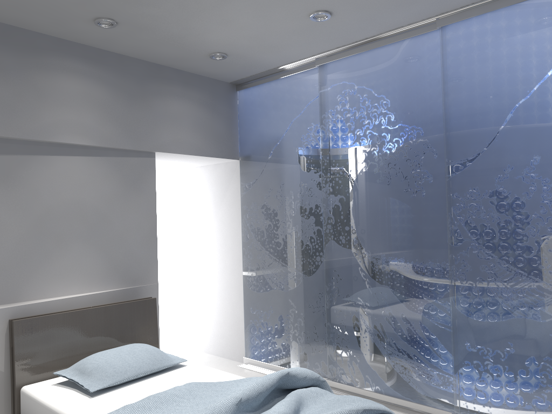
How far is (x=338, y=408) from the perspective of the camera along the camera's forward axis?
2.24m

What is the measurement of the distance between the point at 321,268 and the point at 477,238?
134 centimetres

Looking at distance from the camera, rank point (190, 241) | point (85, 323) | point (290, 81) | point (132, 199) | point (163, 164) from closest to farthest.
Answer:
point (85, 323)
point (132, 199)
point (290, 81)
point (163, 164)
point (190, 241)

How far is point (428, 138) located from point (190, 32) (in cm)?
184

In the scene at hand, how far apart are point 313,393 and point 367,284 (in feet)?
4.38

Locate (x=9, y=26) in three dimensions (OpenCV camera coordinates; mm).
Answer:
(-1767, -1199, 3170)

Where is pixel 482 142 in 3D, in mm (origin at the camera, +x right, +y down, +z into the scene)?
(1321, -415, 3055)

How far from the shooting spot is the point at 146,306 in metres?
3.66

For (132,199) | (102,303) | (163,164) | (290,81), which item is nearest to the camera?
(102,303)

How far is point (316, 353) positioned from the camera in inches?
159

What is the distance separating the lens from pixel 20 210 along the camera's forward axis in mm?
3238

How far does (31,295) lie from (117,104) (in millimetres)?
1547

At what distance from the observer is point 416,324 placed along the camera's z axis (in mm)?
3396

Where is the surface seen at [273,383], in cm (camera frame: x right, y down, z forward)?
(-2, 90, 245)

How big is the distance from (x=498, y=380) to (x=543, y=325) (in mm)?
463

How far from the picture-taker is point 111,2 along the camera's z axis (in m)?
2.90

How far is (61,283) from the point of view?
3.42 meters

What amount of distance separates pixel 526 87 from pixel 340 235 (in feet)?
5.52

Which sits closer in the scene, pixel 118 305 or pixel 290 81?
pixel 118 305

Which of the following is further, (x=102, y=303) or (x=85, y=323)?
(x=102, y=303)

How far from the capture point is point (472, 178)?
310 cm

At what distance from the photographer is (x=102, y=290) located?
3639 millimetres

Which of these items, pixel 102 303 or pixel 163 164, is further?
pixel 163 164
